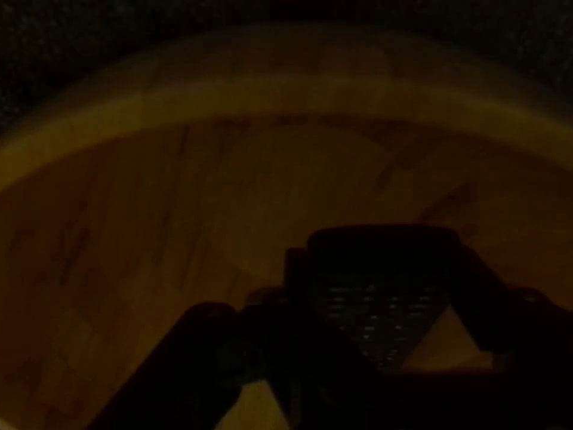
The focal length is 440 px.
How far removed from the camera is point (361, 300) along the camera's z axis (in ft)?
0.527

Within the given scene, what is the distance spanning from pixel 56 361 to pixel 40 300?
0.041 meters

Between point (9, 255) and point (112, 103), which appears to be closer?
point (112, 103)

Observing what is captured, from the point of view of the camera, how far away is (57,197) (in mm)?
176

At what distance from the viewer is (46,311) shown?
20.7 cm

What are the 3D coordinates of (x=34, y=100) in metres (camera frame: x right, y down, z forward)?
(-0.095, -0.043, 0.168)

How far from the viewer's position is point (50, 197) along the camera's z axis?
0.173 meters

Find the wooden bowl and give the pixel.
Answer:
[298, 96]

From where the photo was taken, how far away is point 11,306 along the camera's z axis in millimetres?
189

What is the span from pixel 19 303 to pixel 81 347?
0.169 ft

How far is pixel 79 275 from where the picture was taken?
0.214 m

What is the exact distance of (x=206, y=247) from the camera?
0.258 metres

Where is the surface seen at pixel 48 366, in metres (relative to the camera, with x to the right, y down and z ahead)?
(-0.117, 0.075, 0.219)

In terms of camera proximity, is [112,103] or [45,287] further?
[45,287]

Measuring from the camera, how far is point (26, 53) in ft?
0.508

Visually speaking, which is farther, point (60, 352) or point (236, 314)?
point (60, 352)

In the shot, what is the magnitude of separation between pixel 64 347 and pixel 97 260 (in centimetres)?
4.9

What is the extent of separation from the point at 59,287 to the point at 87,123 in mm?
129
